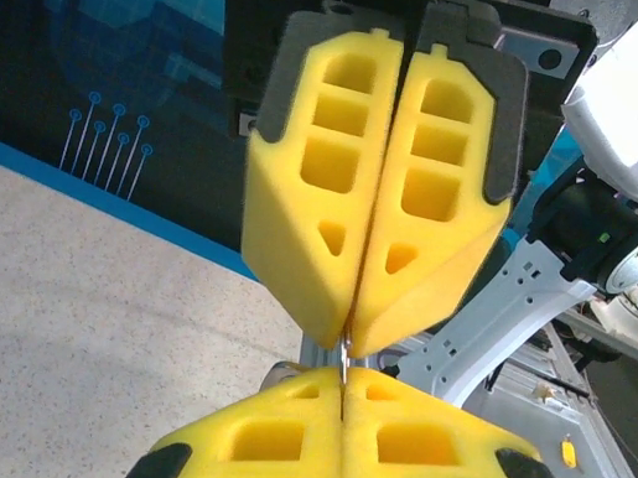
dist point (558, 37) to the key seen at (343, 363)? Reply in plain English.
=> Straight line: 10.5 centimetres.
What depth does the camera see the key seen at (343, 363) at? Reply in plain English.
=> Its depth is about 8.7 centimetres.
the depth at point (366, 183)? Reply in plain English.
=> Close to 8.9 centimetres.
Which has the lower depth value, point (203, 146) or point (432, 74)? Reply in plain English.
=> Point (432, 74).
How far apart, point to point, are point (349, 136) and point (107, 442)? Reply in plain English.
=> I'd say 46.7 centimetres.
